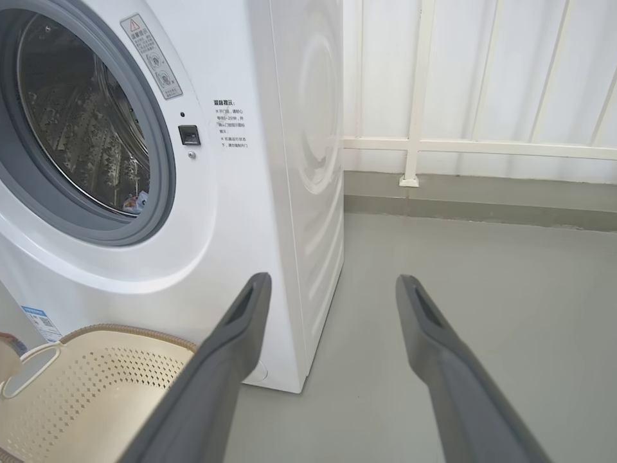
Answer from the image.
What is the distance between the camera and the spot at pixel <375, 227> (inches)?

39.2

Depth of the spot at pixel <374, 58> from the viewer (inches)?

38.4

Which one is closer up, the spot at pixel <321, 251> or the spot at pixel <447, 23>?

spot at pixel <321, 251>

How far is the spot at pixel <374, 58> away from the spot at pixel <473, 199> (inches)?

21.5

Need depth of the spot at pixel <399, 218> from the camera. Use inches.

40.6

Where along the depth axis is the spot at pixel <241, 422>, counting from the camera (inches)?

19.8

